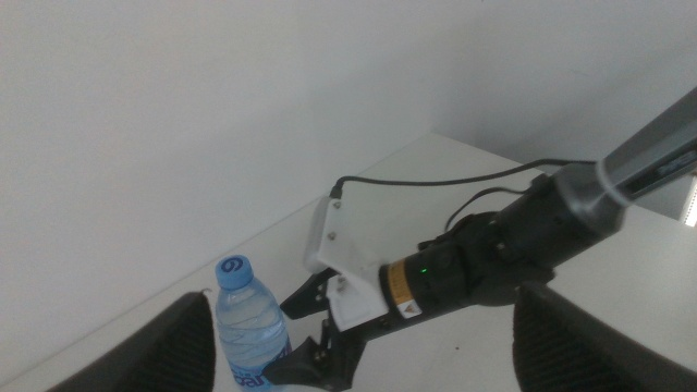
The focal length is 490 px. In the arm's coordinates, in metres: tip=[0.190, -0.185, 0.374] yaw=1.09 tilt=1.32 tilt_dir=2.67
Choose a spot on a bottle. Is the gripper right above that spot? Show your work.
Bottle: at (253, 333)
Spot straight below the gripper: below the picture
Offset right in the picture ≈ -0.111 m
Offset up in the picture ≈ 0.222 m
Picture right, in the arm's axes = (cos(yaw), sin(yaw)) = (cos(1.09), sin(1.09)) = (0.462, 0.887)
Picture up, in the arm's axes = (-sin(yaw), cos(yaw)) = (-0.887, 0.462)
Move = offset right · picture right + offset up · picture up = -0.111 · (0.462, 0.887) + 0.222 · (-0.887, 0.462) = (-0.248, 0.004) m
Goal = tip + move = (0.190, -0.185) + (-0.248, 0.004) = (-0.058, -0.181) m
Distance to move = √((-0.248)² + 0.004²) = 0.248 m
Lined up (within 0.02 m)? 0.248 ≥ 0.02, so no
